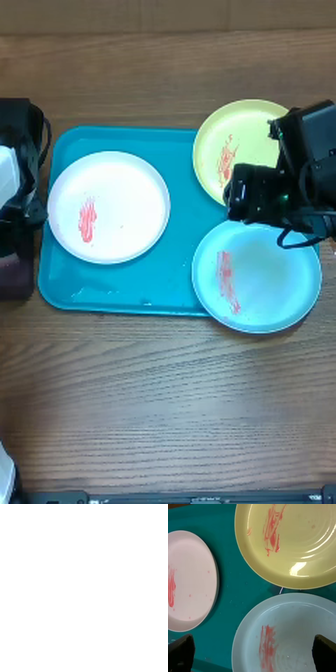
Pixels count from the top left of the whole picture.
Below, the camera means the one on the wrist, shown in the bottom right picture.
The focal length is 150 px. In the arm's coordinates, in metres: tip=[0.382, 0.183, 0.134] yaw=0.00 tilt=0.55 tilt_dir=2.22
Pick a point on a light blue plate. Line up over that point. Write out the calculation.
Light blue plate: pixel (305, 639)
Going straight down, the gripper lands at: (285, 612)
Offset right in the image ~ 0.028 m
Offset up in the image ~ -0.037 m
Image right, in the arm's axes = (cos(yaw), sin(yaw)) = (cos(0.00), sin(0.00)) = (1.000, 0.000)
Image up, in the arm's axes = (-sin(yaw), cos(yaw)) = (0.000, 1.000)
Move = offset right * image right + offset up * image up = 0.028 * (1.000, 0.000) + (-0.037) * (0.000, 1.000) = (0.028, -0.037) m
Goal = tip + move = (0.382, 0.183) + (0.028, -0.037) = (0.410, 0.146) m
Distance to move = sqrt(0.028**2 + (-0.037)**2) = 0.046 m
Lined up before the move (within 0.02 m)? 0.046 >= 0.02, so no
